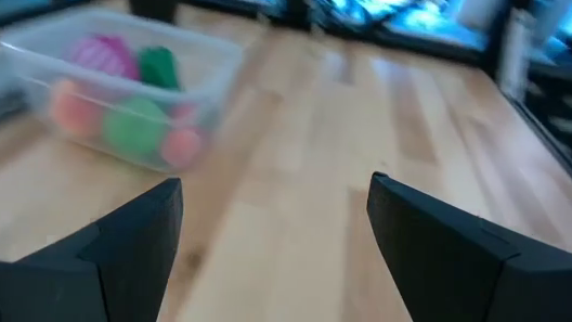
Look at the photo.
### you're the gripper. is the tub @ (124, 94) less than 0.09 metres from your fingertips?
no

